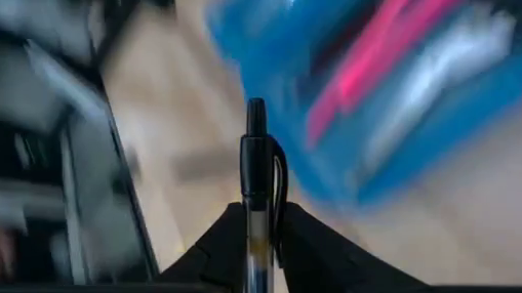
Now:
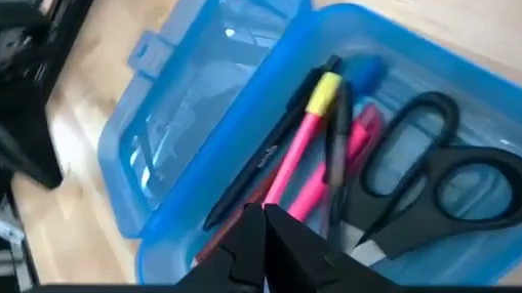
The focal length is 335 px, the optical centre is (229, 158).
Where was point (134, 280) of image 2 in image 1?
[211, 115]
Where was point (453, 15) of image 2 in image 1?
out of view
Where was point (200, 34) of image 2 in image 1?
out of view
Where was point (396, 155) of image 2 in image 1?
out of view
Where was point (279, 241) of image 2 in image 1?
on the gripper
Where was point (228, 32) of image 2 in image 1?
out of view
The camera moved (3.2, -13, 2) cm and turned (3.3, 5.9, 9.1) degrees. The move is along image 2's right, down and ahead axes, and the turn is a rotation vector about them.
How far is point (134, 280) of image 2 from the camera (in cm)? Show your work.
Match in image 1: (211, 115)
Lens distortion: small
Without the rotation = (211, 115) rotated by (-3.3, -5.9, -9.1) degrees = (171, 140)
Disparity in y = 140 - 280 = -140 px
Pixels from centre = 140 - 158 = -18 px
Depth = (focal length * move down - pixels from centre * move ahead) / disparity = (335 * (-13) - (-18) * 2) / (-140) = (-4355 - (-36)) / (-140) = -4319 / (-140) = 30.9 cm
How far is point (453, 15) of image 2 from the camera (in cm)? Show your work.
Match in image 1: out of view, so can't triangulate
Estimated depth ≈ 17.3 cm
